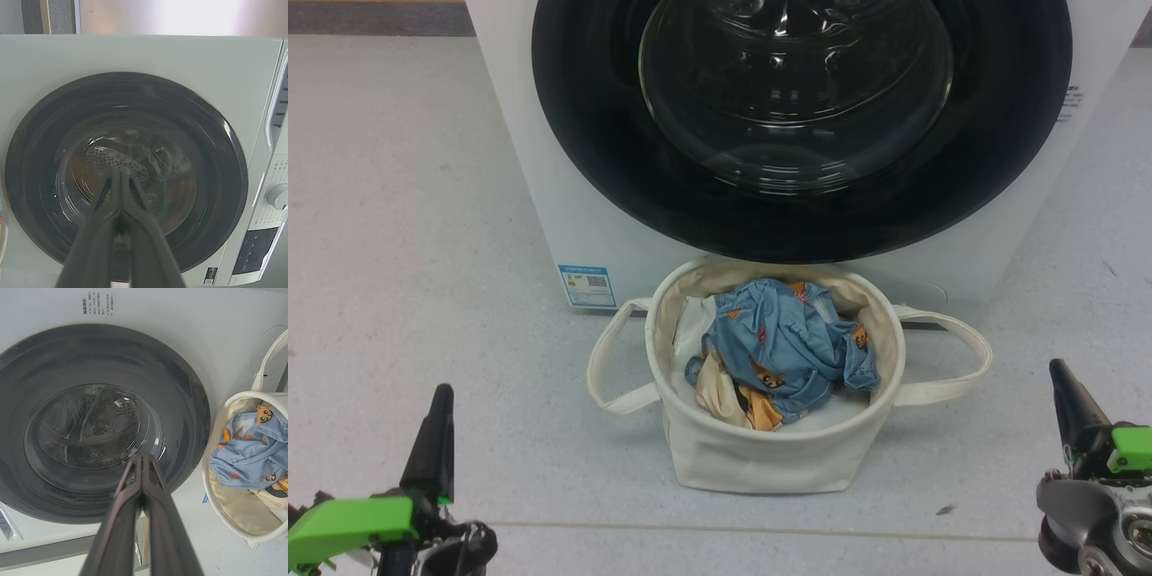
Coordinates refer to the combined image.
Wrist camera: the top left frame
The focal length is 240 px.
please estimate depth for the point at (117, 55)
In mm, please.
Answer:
383 mm
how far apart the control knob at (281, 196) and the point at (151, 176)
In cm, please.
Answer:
25.8 cm
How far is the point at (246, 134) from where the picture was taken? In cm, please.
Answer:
43.9 cm
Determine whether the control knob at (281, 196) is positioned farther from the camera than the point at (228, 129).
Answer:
Yes
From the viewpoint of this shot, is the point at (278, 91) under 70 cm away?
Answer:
Yes
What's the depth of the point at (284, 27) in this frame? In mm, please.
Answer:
1068 mm
